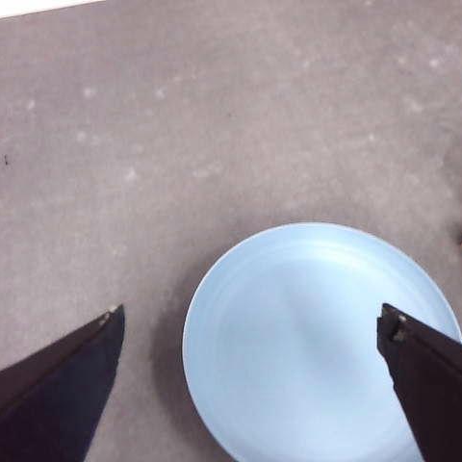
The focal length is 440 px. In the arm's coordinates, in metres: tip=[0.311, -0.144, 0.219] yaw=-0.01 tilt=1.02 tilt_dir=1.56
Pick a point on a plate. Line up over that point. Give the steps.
Plate: at (318, 338)
Going straight down, the gripper lands at: (254, 455)
Gap right in the picture ≈ 0.050 m
Gap up in the picture ≈ 0.082 m
Picture right, in the arm's axes = (cos(yaw), sin(yaw)) = (cos(-0.01), sin(-0.01)) = (1.000, -0.010)
Picture up, in the arm's axes = (-sin(yaw), cos(yaw)) = (0.010, 1.000)
Move = gap right × picture right + gap up × picture up = 0.050 × (1.000, -0.010) + 0.082 × (0.010, 1.000) = (0.051, 0.082) m
New position = tip + move = (0.311, -0.144) + (0.051, 0.082) = (0.362, -0.062) m
Length of the move = √(0.051² + 0.082²) = 0.097 m
Already lined up (within 0.02 m)? 0.097 ≥ 0.02, so no
